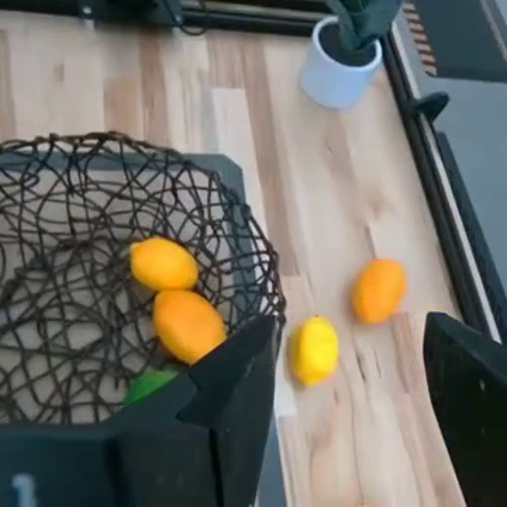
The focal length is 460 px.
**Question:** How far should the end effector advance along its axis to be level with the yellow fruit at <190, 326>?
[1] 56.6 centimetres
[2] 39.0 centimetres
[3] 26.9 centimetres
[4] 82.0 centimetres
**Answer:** 3

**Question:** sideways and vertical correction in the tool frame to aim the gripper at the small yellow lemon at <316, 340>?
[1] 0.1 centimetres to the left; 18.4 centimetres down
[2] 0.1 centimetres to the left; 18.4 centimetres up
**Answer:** 1

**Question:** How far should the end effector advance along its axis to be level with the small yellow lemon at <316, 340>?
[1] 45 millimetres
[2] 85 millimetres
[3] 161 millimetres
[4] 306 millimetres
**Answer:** 4

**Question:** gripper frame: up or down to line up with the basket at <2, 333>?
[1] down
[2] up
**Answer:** 1

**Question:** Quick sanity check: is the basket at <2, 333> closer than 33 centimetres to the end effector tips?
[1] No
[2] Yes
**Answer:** 1

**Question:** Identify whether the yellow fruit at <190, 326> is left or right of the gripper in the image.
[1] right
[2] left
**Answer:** 2

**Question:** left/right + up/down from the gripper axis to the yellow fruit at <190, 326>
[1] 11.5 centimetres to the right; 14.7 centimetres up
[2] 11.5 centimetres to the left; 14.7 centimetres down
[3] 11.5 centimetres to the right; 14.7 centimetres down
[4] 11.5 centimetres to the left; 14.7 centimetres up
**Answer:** 2

